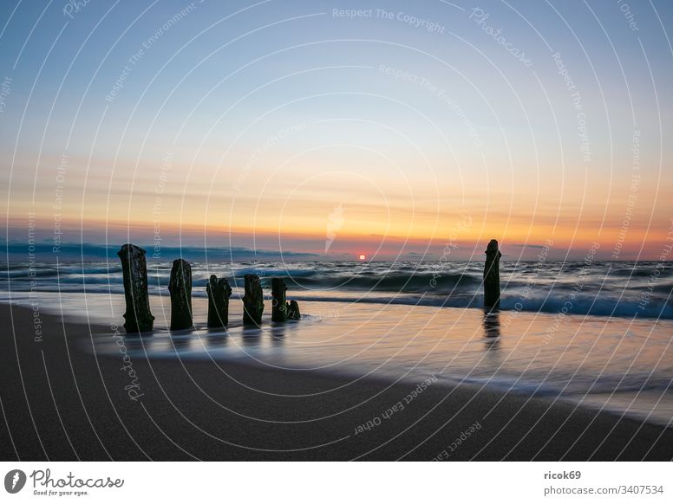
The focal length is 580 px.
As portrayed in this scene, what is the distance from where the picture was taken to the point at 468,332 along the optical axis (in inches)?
672

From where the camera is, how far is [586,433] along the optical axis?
270 inches

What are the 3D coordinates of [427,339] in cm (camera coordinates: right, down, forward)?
(238, 232, 1524)

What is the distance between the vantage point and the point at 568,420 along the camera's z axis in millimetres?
7415

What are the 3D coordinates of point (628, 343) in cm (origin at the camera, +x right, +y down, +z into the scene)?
(776, 243, 1545)

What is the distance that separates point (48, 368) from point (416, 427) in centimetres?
699

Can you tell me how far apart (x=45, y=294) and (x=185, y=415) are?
93.0 feet

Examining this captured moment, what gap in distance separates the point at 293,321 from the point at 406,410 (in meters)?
11.3

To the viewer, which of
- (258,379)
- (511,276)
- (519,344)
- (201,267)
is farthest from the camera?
(201,267)

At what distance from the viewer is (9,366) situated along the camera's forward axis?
10457 mm

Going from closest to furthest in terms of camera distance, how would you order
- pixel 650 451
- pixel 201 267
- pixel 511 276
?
1. pixel 650 451
2. pixel 511 276
3. pixel 201 267

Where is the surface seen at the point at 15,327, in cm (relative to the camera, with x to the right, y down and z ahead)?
(-915, 216, 1646)

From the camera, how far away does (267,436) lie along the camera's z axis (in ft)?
21.7

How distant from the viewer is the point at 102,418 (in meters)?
7.10

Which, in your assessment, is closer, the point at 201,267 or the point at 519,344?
the point at 519,344

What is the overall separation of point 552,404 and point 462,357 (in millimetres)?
4188

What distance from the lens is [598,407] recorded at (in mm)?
8165

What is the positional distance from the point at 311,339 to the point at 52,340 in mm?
6323

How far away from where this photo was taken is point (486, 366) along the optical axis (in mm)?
11310

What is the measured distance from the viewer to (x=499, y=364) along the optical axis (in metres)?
11.6

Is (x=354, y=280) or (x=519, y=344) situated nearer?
(x=519, y=344)

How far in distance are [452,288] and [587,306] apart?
33.5ft

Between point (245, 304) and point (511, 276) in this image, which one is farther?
point (511, 276)
